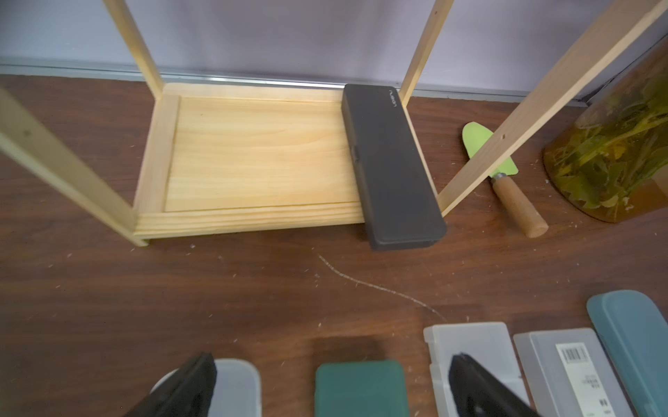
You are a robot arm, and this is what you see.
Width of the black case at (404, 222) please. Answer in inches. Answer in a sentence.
I'd put it at 2.9 in.
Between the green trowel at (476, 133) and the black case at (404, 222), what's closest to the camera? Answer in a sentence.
The nearer one is the black case.
